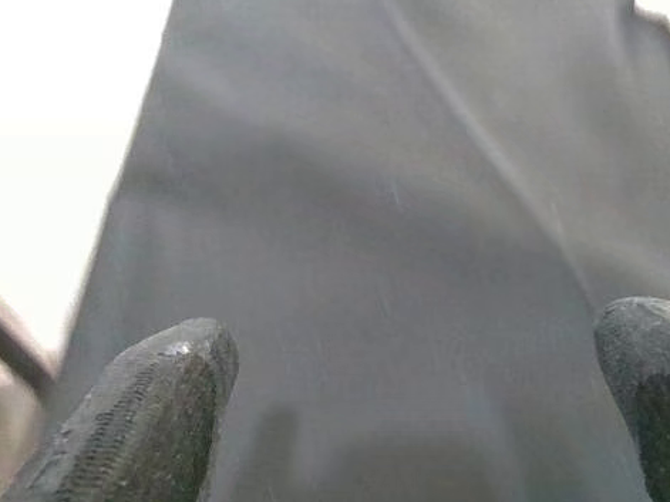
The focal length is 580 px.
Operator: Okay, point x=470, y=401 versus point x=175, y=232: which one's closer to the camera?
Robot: point x=470, y=401
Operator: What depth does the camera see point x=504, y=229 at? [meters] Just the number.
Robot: 0.239
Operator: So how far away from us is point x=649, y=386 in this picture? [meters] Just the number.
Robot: 0.080
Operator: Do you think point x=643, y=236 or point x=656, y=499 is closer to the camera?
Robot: point x=656, y=499
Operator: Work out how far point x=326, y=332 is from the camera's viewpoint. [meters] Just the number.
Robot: 0.225
